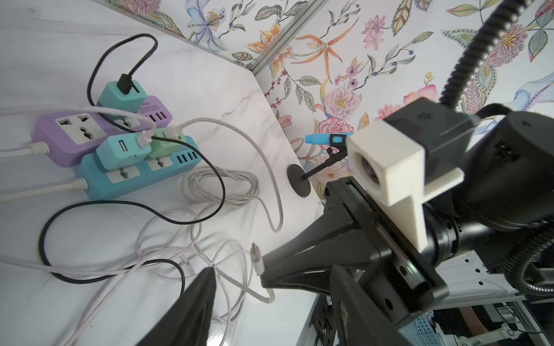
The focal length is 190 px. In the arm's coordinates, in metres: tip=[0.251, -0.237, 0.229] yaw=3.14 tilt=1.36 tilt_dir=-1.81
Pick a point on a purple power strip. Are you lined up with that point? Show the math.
Purple power strip: at (74, 132)
Where the gripper would land if lowered vertically: (119, 329)
Gap right in the picture ≈ -0.137 m
Gap up in the picture ≈ 0.152 m
Picture right, in the arm's axes = (cos(yaw), sin(yaw)) = (cos(3.14), sin(3.14)) = (-1.000, 0.002)
Picture up, in the arm's axes = (-sin(yaw), cos(yaw)) = (-0.002, -1.000)
Move = gap right × picture right + gap up × picture up = -0.137 × (-1.000, 0.002) + 0.152 × (-0.002, -1.000) = (0.137, -0.152) m
Goal = tip + move = (0.251, -0.237) + (0.137, -0.152) = (0.388, -0.389) m
Length of the move = √(0.137² + (-0.152)²) = 0.205 m
Lined up (within 0.02 m)? 0.205 ≥ 0.02, so no
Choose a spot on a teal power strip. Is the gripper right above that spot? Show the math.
Teal power strip: at (112, 184)
Where the gripper would land if lowered vertically: (119, 329)
Gap right in the picture ≈ -0.078 m
Gap up in the picture ≈ 0.118 m
Picture right, in the arm's axes = (cos(yaw), sin(yaw)) = (cos(3.14), sin(3.14)) = (-1.000, 0.002)
Picture up, in the arm's axes = (-sin(yaw), cos(yaw)) = (-0.002, -1.000)
Move = gap right × picture right + gap up × picture up = -0.078 × (-1.000, 0.002) + 0.118 × (-0.002, -1.000) = (0.078, -0.118) m
Goal = tip + move = (0.251, -0.237) + (0.078, -0.118) = (0.329, -0.355) m
Length of the move = √(0.078² + (-0.118)²) = 0.141 m
Lined up (within 0.02 m)? 0.141 ≥ 0.02, so no
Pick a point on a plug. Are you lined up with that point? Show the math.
Plug: at (120, 152)
Where the gripper would land if lowered vertically: (119, 329)
Gap right in the picture ≈ -0.089 m
Gap up in the picture ≈ 0.127 m
Picture right, in the arm's axes = (cos(yaw), sin(yaw)) = (cos(3.14), sin(3.14)) = (-1.000, 0.002)
Picture up, in the arm's axes = (-sin(yaw), cos(yaw)) = (-0.002, -1.000)
Move = gap right × picture right + gap up × picture up = -0.089 × (-1.000, 0.002) + 0.127 × (-0.002, -1.000) = (0.089, -0.127) m
Goal = tip + move = (0.251, -0.237) + (0.089, -0.127) = (0.340, -0.364) m
Length of the move = √(0.089² + (-0.127)²) = 0.155 m
Lined up (within 0.02 m)? 0.155 ≥ 0.02, so no
